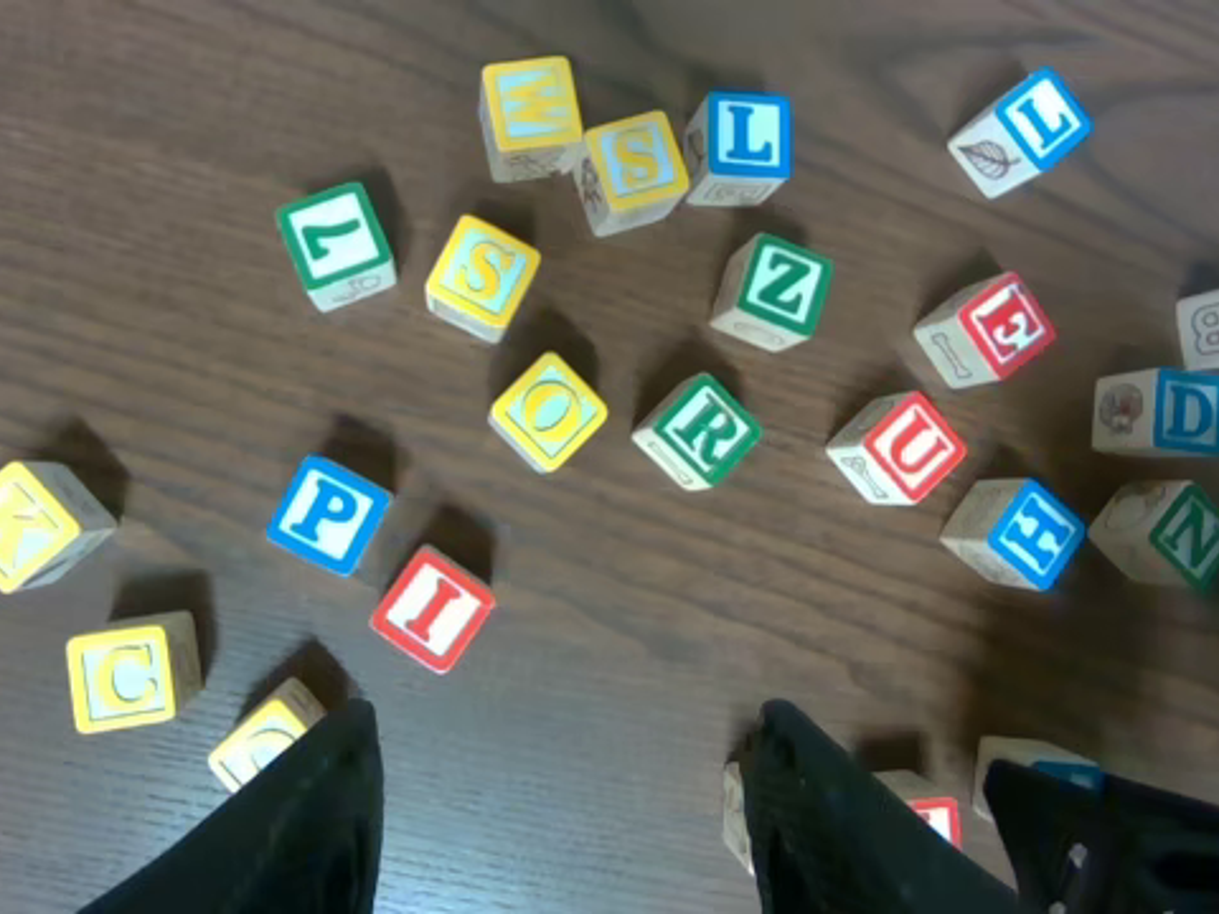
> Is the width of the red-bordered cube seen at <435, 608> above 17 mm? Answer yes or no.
yes
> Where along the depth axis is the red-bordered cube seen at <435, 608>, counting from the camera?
266 mm
